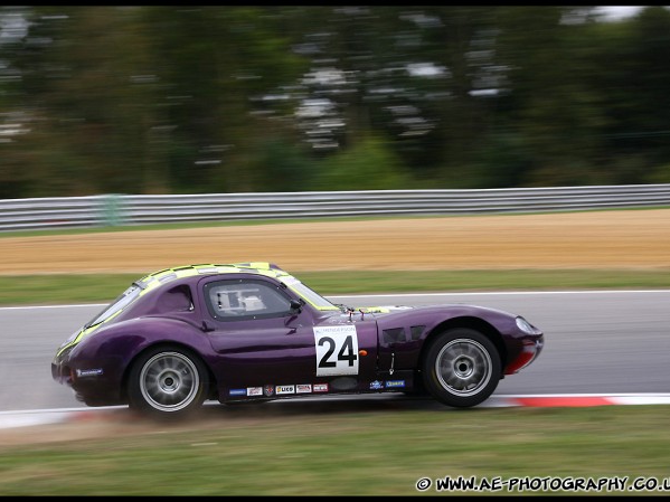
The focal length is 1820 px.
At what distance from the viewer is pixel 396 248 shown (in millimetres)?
34416

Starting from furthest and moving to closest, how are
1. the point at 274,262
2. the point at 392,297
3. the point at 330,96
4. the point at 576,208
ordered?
the point at 330,96 → the point at 576,208 → the point at 274,262 → the point at 392,297

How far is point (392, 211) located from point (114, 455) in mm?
31443

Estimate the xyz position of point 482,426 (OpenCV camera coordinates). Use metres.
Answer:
(1.10, 1.31, 13.56)

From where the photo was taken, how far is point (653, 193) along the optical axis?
48.6 metres

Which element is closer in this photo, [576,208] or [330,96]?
[576,208]

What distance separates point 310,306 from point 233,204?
2773cm

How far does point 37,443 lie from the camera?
13.7 meters

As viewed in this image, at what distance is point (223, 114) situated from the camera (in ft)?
179

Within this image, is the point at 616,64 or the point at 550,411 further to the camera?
the point at 616,64

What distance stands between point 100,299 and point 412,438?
1274 cm

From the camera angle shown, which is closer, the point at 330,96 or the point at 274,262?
the point at 274,262

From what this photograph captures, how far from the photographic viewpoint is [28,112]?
5212 cm

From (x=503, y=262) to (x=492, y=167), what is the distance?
2705cm

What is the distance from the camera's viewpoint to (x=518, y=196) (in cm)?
4660

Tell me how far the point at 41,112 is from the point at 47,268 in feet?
71.7

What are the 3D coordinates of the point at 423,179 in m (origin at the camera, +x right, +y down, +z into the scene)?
(2.85, -2.31, 58.84)

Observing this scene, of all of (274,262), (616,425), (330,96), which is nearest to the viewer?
(616,425)

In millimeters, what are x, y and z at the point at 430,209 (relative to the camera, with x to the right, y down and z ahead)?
(2329, -1014, 44644)

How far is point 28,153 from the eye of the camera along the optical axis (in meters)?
51.5

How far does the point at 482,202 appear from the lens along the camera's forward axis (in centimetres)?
4556

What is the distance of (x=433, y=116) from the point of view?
60464mm

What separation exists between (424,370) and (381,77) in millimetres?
44780
